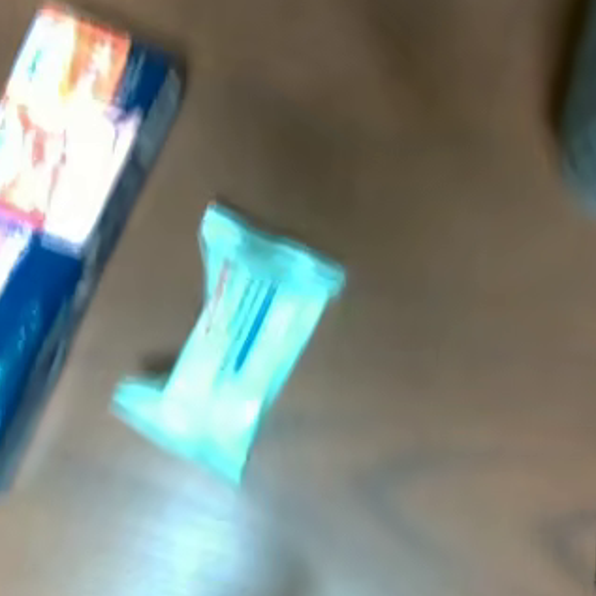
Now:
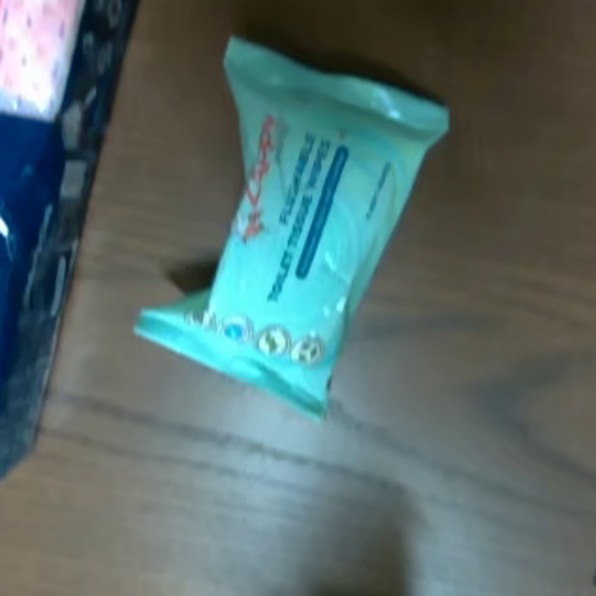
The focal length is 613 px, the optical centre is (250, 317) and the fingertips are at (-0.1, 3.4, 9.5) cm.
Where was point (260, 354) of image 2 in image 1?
[200, 427]
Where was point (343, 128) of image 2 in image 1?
[275, 274]
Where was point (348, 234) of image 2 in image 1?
[272, 346]
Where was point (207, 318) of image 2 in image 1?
[165, 395]
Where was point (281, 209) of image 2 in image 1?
[227, 324]
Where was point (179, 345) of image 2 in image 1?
[142, 413]
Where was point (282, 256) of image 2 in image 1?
[224, 357]
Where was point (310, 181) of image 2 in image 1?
[249, 307]
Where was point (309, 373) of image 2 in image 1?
[234, 446]
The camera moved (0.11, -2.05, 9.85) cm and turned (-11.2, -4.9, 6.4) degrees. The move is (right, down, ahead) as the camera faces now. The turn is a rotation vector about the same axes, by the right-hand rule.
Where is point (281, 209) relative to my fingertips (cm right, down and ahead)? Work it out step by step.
In image 1: (227, 324)
Lens distortion: small
Without the rotation = (227, 324) rotated by (11.2, 4.9, -6.4) degrees = (274, 203)
Parallax in x = 274 - 281 = -7 px, too small to triangulate
Depth: about 22.1 cm
Right of the camera = (x - centre x) * depth / focal length = (281 - 250) * 22.1 / 613 = 1.1 cm
Down from the camera = (y - centre y) * depth / focal length = (209 - 317) * 22.1 / 613 = -3.9 cm
From the fingertips = (right, down, depth) - fingertips = (1.1, -3.9, 22.1) - (-0.1, 3.4, 9.5) = (1.2, -7.3, 12.6) cm
Between the fingers? no
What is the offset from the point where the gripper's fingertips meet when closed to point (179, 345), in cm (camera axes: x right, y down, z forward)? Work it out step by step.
In image 1: (142, 413)
Lens distortion: small
Without the rotation = (142, 413) rotated by (11.2, 4.9, -6.4) degrees = (201, 300)
Parallax in y = 300 - 345 = -45 px
Pixels from centre = 300 - 317 = -17 px
Depth = (focal length * move down - pixels from centre * move ahead) / parallax = (613 * (-2.05) - (-17) * 9.85) / (-45) = (-1256.65 - (-167.45)) / (-45) = -1089.2 / (-45) = 24.2 cm
Right of the camera = (x - centre x) * depth / focal length = (179 - 250) * 24.2 / 613 = -2.8 cm
Down from the camera = (y - centre y) * depth / focal length = (345 - 317) * 24.2 / 613 = 1.1 cm
From the fingertips = (right, down, depth) - fingertips = (-2.8, 1.1, 24.2) - (-0.1, 3.4, 9.5) = (-2.7, -2.3, 14.7) cm
Between the fingers? no
